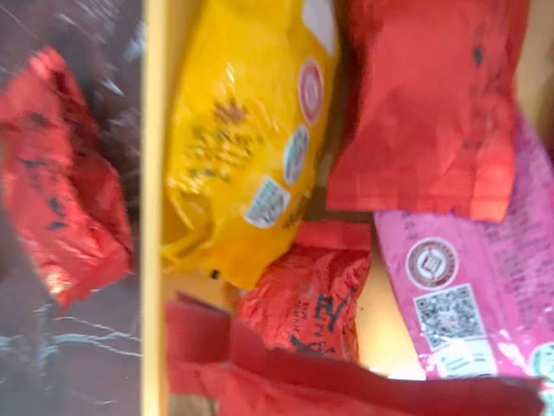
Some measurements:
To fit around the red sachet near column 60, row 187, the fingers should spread 0.05 m.
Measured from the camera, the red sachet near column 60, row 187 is 0.17 m away.
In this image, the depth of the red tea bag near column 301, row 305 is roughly 0.15 m.
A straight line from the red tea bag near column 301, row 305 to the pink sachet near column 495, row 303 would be 0.06 m long.
